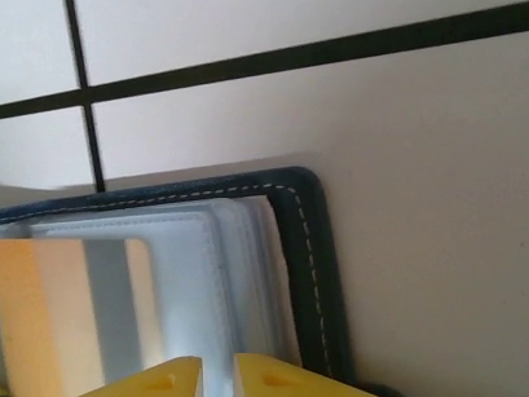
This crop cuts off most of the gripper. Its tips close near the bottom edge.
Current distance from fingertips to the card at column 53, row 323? approximately 0.049 meters
